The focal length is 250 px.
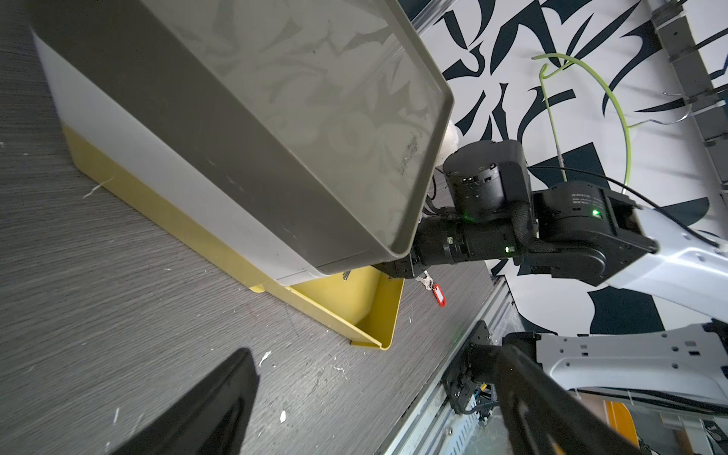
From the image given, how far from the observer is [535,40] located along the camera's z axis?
1.957 ft

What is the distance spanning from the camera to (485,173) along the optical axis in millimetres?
217

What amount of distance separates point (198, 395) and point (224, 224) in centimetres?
12.9

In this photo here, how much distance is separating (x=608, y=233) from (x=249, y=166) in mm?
269

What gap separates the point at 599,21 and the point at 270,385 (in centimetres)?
83.3

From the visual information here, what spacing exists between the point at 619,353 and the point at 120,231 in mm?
585

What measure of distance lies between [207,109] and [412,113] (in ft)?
0.477

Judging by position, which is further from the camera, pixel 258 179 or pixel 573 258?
pixel 573 258

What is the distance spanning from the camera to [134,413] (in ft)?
0.663

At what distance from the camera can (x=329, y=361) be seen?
0.325m

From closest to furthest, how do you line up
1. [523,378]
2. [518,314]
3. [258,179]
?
[523,378] < [258,179] < [518,314]

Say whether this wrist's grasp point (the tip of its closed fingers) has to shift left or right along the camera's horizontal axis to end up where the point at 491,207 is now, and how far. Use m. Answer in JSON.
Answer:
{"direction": "right", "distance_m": 0.112}

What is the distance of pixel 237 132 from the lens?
0.108 m

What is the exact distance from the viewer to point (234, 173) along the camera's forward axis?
13.0 centimetres

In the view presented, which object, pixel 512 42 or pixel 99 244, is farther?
pixel 512 42

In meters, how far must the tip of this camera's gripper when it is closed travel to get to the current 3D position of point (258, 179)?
0.094

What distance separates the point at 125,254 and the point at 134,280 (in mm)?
22

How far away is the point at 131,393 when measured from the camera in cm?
20.4

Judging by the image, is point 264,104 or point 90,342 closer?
point 264,104

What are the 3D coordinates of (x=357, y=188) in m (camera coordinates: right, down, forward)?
(-0.007, -0.016, 0.140)

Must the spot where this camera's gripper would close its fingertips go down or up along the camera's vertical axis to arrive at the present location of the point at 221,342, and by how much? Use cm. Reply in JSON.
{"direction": "down", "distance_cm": 6.5}

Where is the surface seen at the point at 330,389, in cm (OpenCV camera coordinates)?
(-5.1, 19.9, 31.7)

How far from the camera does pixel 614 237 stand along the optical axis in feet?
0.680

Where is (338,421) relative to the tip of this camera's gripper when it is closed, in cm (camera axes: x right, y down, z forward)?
(-4.1, 18.4, 21.8)

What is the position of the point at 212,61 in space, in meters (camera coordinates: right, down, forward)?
(-0.061, -0.057, 0.098)

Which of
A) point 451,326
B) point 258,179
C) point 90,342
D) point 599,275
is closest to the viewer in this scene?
point 258,179

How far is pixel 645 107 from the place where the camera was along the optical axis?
19.88 inches
